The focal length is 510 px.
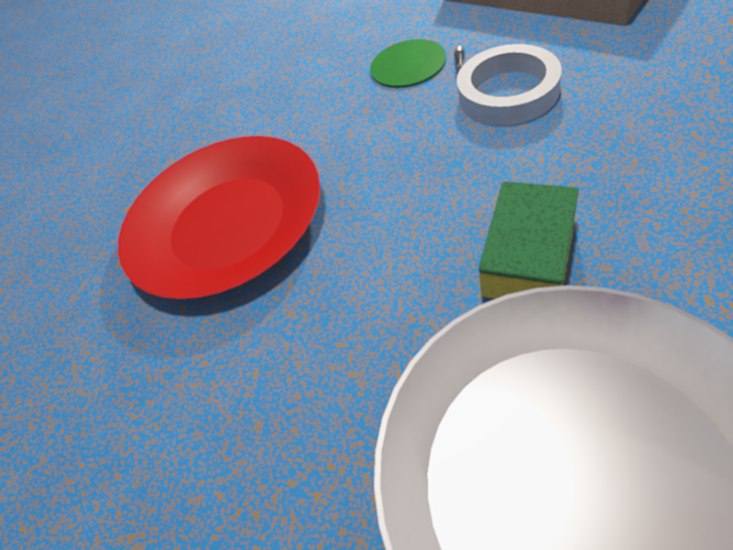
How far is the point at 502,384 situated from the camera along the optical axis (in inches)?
14.29

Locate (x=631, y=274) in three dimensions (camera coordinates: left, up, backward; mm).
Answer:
(-203, 0, -394)

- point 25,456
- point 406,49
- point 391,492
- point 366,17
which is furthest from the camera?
point 366,17

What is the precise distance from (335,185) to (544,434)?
0.31m

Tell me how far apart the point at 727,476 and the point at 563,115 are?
0.35m

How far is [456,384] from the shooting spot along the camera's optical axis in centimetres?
36.3

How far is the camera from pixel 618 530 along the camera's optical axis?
0.978 feet

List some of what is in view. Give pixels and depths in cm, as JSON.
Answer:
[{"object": "plate", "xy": [218, 216], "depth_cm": 53.3}, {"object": "sponge", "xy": [528, 238], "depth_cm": 38.8}, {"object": "coaster", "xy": [408, 63], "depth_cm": 61.5}]

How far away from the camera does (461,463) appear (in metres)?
0.34

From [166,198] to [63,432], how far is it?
251 mm

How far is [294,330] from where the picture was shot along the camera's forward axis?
0.43 m

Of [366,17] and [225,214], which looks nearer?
[225,214]

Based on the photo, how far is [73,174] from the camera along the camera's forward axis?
0.65m

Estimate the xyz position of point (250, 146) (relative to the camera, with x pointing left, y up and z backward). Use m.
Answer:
(0.127, 0.141, -0.564)

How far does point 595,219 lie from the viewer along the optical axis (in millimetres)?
431

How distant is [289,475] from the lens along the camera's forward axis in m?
0.36

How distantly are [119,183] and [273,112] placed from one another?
202 mm
